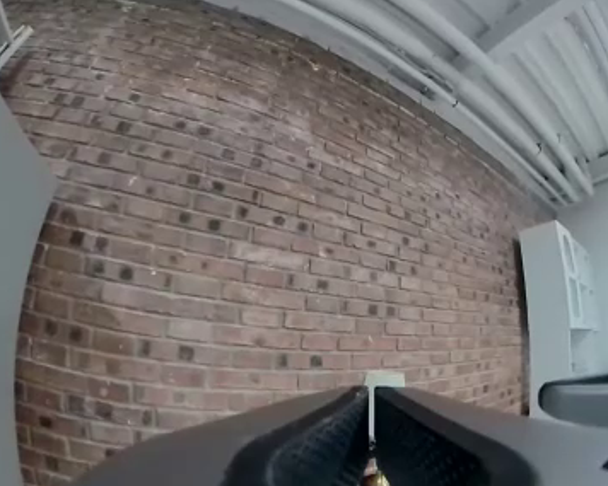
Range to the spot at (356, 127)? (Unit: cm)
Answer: Around 104.8 centimeters.
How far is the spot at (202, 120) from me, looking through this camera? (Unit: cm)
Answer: Around 81.2 centimeters.
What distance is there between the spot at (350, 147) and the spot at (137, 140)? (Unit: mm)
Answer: Around 754 millimeters.
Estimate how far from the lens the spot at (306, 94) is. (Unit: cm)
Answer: Around 100.0 centimeters.
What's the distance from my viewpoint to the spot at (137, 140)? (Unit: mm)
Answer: Around 722 millimeters.
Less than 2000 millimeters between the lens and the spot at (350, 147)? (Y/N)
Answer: Y.
